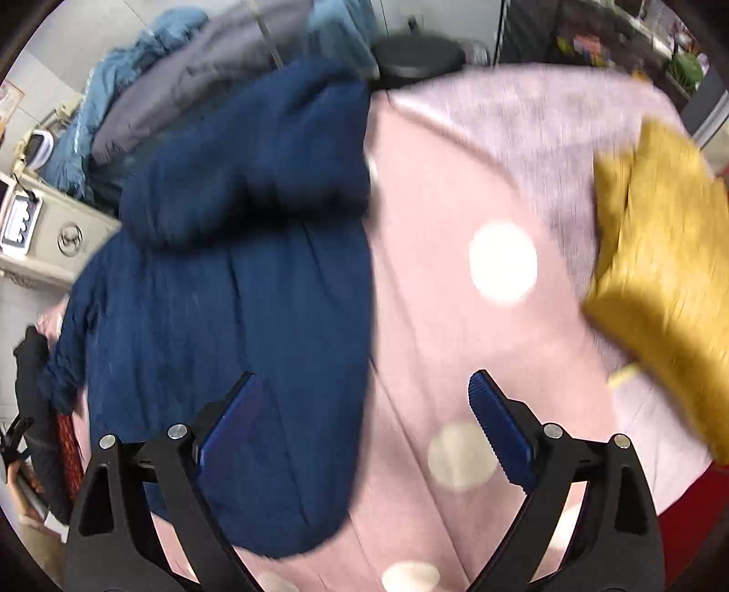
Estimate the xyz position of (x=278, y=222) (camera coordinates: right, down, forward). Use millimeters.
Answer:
(-96, -83, 301)

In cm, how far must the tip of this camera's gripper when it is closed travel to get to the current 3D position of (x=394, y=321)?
14.4

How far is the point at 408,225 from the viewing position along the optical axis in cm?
27.9

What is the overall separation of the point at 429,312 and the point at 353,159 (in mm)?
173

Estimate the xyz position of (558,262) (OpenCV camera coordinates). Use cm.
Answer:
(19.5, -3.3, 22.7)

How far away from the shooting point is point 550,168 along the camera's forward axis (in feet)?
0.781

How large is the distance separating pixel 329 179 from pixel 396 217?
81 mm

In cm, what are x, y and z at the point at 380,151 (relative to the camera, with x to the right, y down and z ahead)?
(2.1, -17.3, 30.3)

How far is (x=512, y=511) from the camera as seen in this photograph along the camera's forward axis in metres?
0.196

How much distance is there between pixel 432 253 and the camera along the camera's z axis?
26.8 cm

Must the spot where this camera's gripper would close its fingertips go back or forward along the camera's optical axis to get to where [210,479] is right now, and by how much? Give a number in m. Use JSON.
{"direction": "back", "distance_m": 0.072}

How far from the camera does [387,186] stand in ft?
0.960

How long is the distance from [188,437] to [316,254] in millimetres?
234

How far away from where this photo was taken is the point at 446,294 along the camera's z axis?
0.258 metres

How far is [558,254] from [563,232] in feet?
0.083

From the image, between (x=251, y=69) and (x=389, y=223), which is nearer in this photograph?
(x=389, y=223)

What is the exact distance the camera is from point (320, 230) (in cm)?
28.9

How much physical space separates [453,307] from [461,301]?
0.010 metres

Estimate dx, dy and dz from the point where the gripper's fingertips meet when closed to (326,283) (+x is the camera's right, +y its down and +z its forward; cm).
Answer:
(-3.6, -4.8, 14.1)

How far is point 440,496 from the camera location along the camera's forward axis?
22.2cm

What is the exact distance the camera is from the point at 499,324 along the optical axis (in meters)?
0.239

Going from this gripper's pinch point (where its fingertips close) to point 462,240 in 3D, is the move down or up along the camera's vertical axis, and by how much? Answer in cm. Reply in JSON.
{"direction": "up", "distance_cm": 9.1}

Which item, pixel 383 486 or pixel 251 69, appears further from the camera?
pixel 251 69

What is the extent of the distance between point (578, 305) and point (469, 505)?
0.232 m

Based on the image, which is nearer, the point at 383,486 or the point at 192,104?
the point at 383,486
